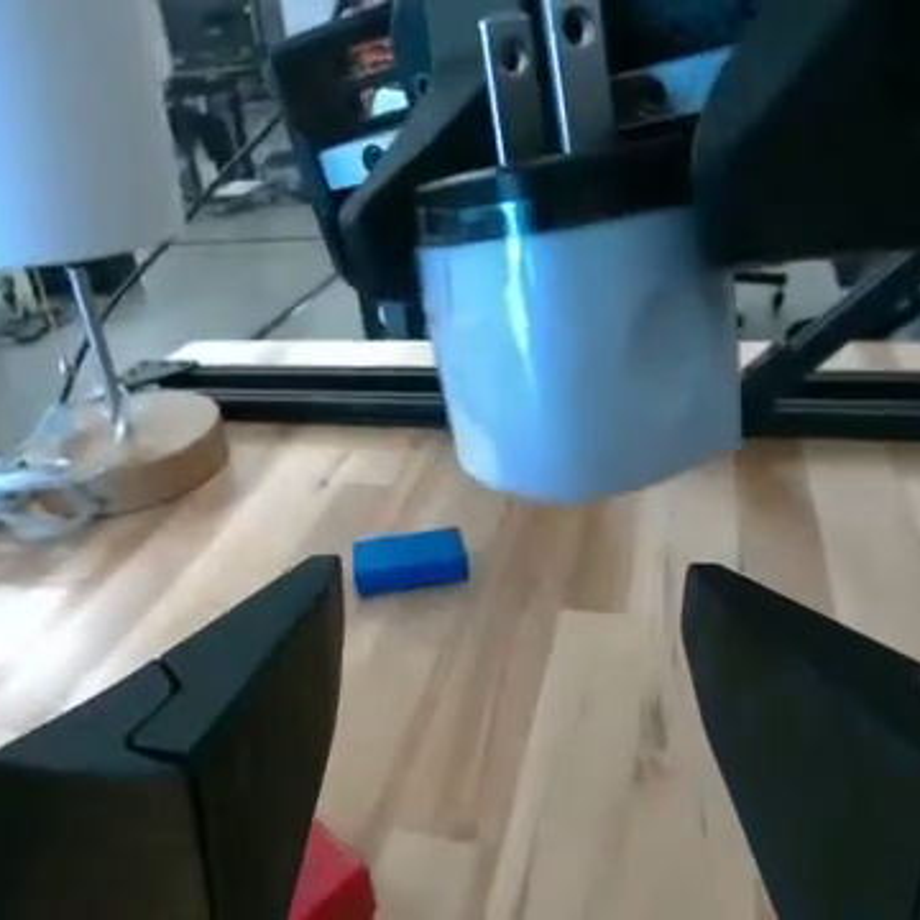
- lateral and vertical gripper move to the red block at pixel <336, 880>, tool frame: left: 4.5 cm and down: 16.8 cm
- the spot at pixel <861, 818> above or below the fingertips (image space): below
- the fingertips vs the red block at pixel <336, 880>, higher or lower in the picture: higher
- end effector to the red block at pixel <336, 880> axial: 11.5 cm
